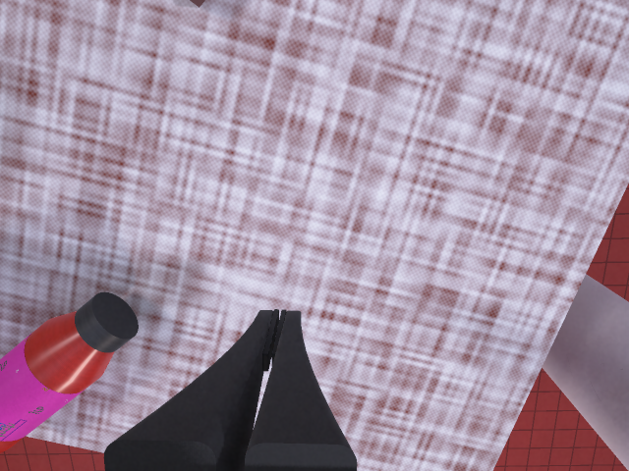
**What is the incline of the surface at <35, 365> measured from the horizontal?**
~21°

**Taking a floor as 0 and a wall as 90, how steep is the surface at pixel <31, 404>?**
~19°

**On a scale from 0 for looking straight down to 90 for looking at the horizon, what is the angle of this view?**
~17°

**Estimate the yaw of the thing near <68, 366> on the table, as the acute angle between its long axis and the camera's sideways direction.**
~39°

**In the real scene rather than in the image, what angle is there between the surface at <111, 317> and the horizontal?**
~90°

